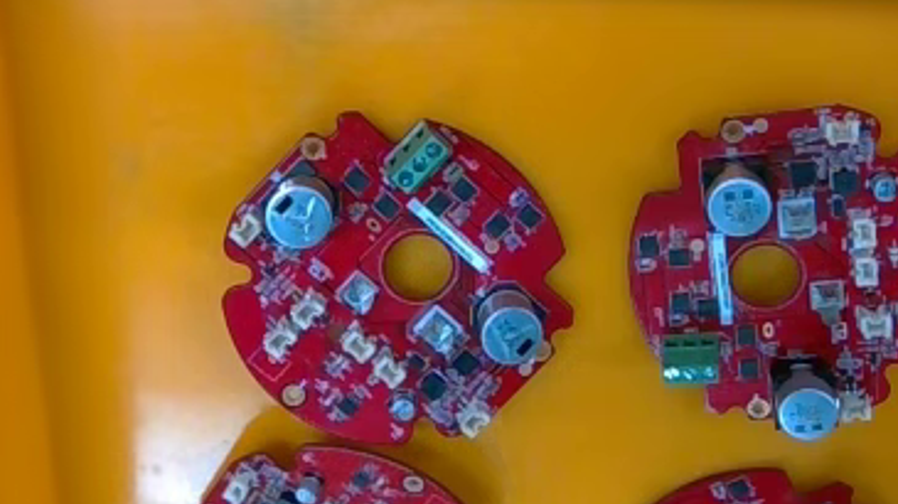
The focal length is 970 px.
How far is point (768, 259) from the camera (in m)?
0.265
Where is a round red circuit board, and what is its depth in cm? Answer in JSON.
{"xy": [872, 261], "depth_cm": 25.1}
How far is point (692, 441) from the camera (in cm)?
29.0
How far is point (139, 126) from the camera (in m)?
0.256
